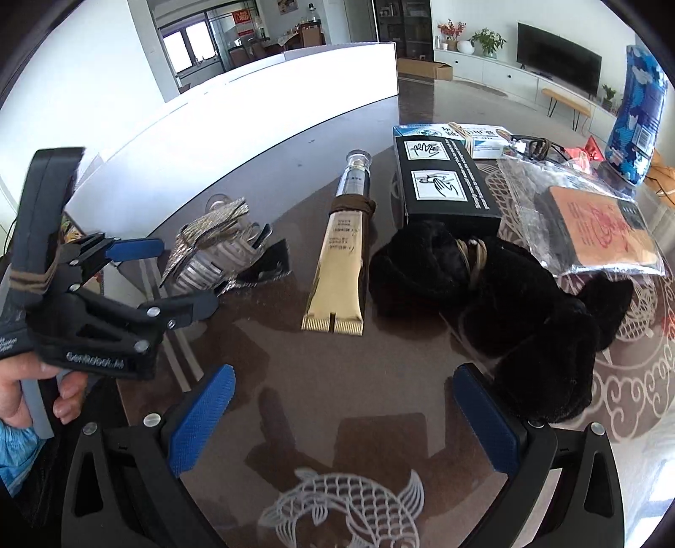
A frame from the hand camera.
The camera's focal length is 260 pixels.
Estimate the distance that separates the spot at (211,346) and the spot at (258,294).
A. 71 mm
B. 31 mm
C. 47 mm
C.
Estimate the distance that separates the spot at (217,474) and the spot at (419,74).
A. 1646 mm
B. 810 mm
B.
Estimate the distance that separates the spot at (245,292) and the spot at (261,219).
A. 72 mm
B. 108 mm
A.
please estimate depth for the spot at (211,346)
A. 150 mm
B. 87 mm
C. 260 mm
A.
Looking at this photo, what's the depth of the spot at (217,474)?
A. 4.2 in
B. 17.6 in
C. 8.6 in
A.
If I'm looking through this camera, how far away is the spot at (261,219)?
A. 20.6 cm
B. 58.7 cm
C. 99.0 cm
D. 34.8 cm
A.
